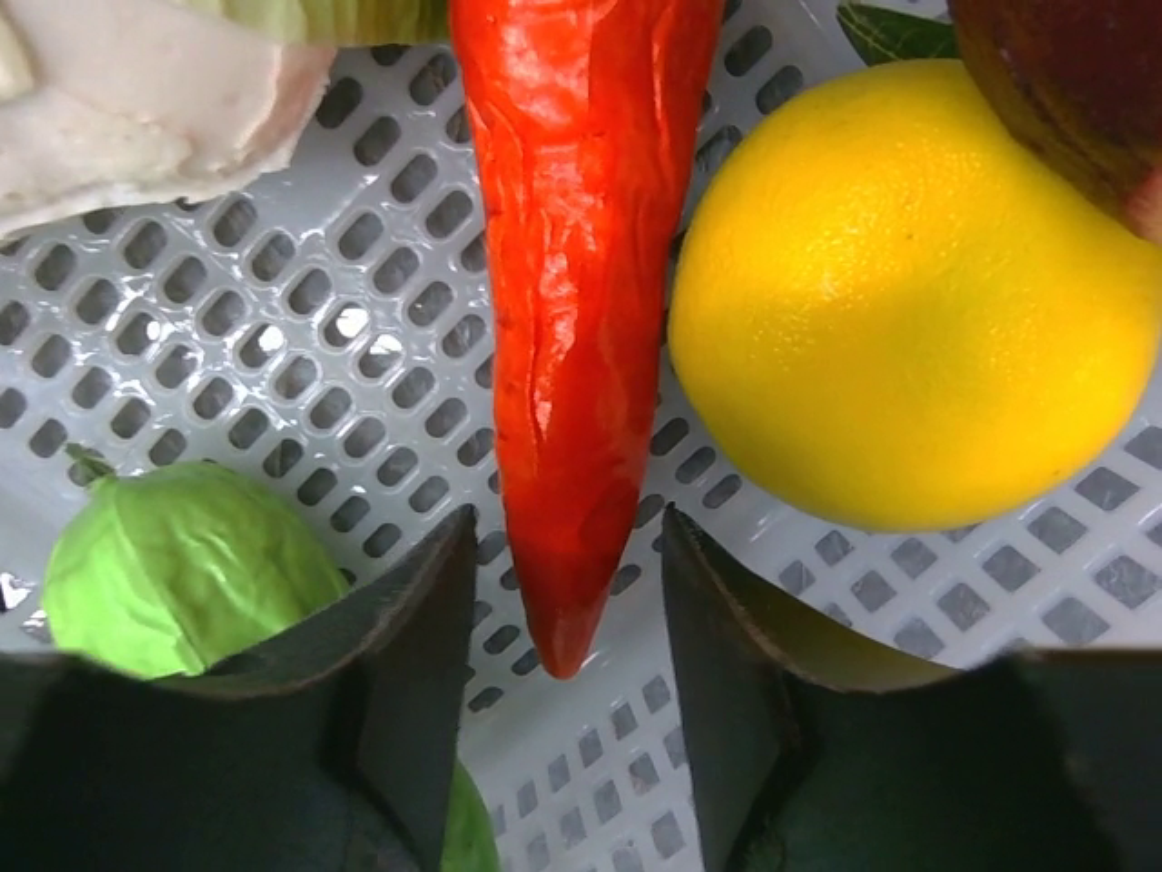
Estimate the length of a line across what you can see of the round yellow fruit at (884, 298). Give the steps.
Physical size ≈ 7.2 cm
Endpoints: (729, 156), (1074, 473)
Apparent size = √((1074 - 729)² + (473 - 156)²) = 469 px
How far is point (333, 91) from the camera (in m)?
0.133
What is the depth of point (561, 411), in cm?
11.9
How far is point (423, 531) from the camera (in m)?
0.162
